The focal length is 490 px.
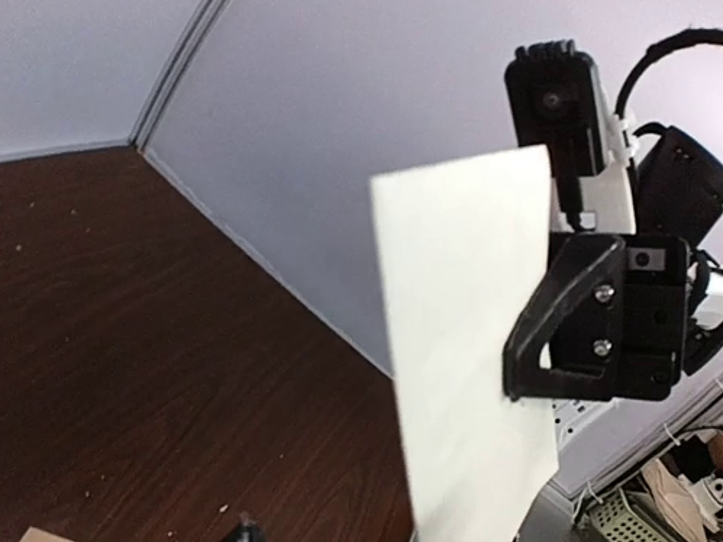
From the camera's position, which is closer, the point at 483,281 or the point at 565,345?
the point at 483,281

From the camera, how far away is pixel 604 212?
0.188 meters

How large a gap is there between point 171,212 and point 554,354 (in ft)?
2.125

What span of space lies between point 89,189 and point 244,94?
28.7cm

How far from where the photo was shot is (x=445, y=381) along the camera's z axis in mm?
98

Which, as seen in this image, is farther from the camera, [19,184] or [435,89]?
[435,89]

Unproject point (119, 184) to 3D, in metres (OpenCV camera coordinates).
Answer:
(-0.364, -0.131, 0.667)

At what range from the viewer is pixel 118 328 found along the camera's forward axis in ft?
1.562

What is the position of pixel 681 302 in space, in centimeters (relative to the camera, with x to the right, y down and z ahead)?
(12.6, 1.1, 16.4)

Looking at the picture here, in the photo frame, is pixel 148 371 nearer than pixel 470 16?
Yes

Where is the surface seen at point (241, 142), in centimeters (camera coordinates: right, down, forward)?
(-19.9, -21.0, 76.9)

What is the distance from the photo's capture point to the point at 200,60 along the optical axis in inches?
29.90

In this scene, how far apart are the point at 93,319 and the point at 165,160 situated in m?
0.446

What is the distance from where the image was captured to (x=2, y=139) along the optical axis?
0.538 meters

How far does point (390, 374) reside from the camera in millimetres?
727

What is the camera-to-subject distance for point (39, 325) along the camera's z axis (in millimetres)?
411

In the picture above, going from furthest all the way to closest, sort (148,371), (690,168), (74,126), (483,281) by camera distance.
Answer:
(74,126) → (148,371) → (690,168) → (483,281)

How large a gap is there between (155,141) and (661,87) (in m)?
0.829

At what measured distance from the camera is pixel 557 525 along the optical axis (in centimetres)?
65.0

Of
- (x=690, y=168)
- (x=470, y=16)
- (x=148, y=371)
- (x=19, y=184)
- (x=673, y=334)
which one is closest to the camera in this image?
(x=673, y=334)

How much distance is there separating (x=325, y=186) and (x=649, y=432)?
65.1 cm

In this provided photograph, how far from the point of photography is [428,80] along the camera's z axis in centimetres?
65.2

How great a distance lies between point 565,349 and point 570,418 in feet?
1.203
